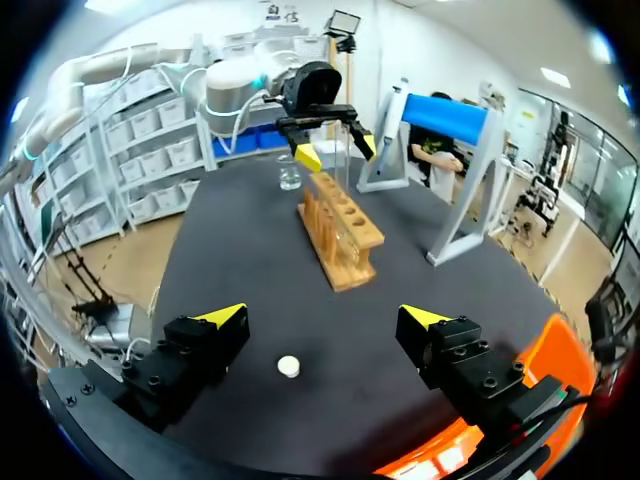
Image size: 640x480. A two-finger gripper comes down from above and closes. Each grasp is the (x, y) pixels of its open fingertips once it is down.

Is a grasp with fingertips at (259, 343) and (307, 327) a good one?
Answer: No

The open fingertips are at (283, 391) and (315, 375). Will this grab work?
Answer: No

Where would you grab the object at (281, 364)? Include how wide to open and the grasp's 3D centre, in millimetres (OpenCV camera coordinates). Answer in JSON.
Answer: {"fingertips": [[275, 377], [307, 361]], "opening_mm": 43, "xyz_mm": [-37, 154, 200]}

